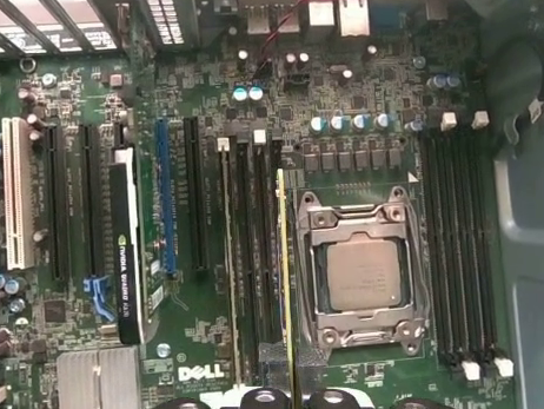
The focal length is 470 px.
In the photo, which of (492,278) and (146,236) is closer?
(146,236)

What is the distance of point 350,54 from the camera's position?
0.948 feet

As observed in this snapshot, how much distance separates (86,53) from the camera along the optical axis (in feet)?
0.892

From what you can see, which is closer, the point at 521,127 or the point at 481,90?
the point at 521,127

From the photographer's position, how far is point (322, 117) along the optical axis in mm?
287

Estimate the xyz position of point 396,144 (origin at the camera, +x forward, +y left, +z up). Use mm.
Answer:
(291, -77, 38)

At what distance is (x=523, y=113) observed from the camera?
26.7 centimetres

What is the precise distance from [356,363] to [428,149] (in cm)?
13.8

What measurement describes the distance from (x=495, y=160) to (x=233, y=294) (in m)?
0.184

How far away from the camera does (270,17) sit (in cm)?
27.1

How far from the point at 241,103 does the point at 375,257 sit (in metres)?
0.123

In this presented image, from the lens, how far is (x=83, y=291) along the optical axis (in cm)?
27.2

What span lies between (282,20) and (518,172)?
6.58 inches

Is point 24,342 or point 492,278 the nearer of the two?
point 24,342

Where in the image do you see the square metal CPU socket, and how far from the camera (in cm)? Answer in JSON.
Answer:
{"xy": [364, 272], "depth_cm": 28.0}

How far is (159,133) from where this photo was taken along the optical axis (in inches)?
10.51

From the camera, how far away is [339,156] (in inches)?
11.07

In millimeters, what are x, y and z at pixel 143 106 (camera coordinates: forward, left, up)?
(218, 61, 46)
